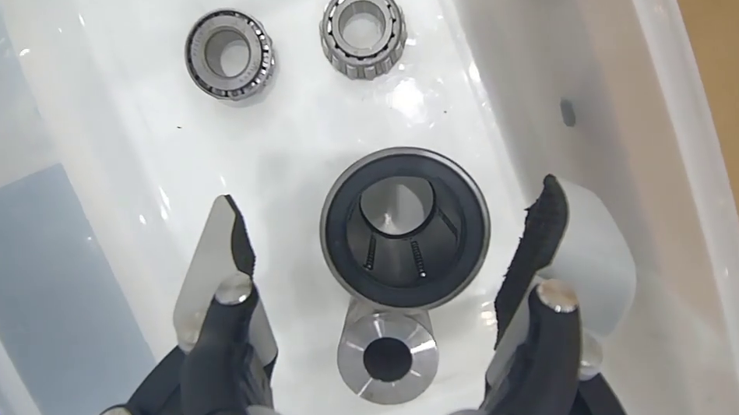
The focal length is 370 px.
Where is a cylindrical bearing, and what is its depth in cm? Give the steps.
Pixel: (362, 54)
Endpoints: (320, 31), (406, 31)
Apparent span = 406 − 320 = 86 px
Actual span ≈ 3.6 cm
Depth = focal length × actual span ÷ apparent span = 370 × 3.6 ÷ 86 = 15.5 cm
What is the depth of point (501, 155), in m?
0.17
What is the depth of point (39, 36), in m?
0.17
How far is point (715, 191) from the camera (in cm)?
8.0
